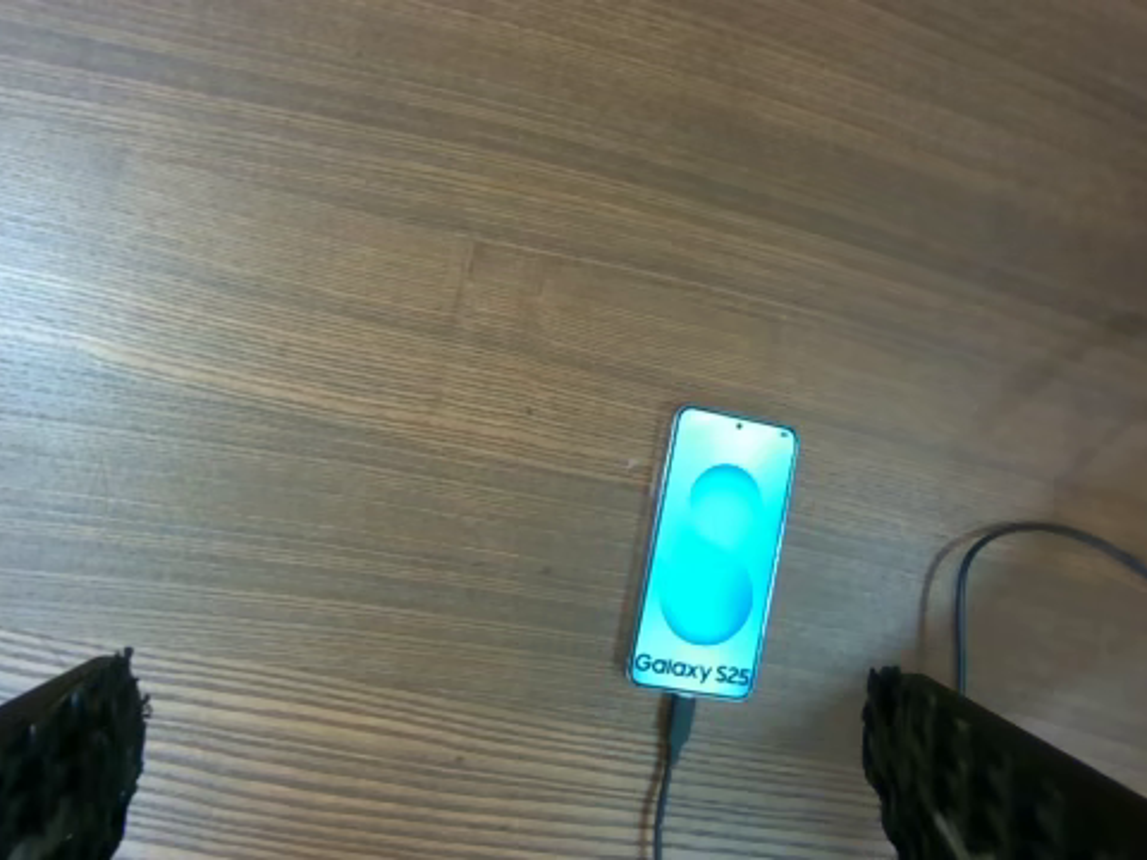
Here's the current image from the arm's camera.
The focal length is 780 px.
**Question:** Could you tell me whether the phone at (727, 469) would fit into a gap 5.8 in wide? (Y/N)
**Answer:** Y

**Question:** From the image, estimate how long the phone at (727, 469) really is. Roughly is fine. Tell me briefly.
**Answer:** The maximum extent of the phone at (727, 469) is roughly 6 in.

